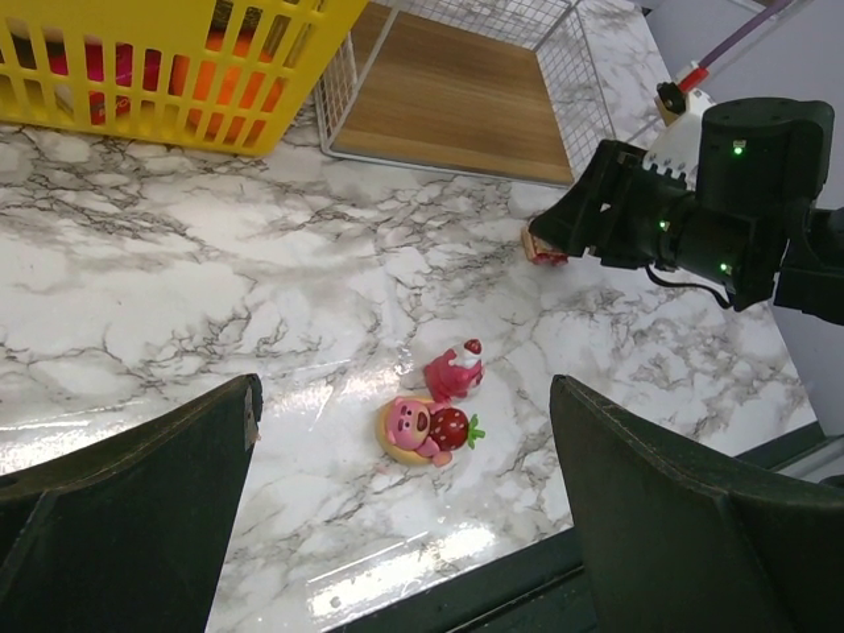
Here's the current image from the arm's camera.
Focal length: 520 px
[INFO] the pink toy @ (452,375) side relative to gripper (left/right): Right
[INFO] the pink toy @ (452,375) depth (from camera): 0.396m
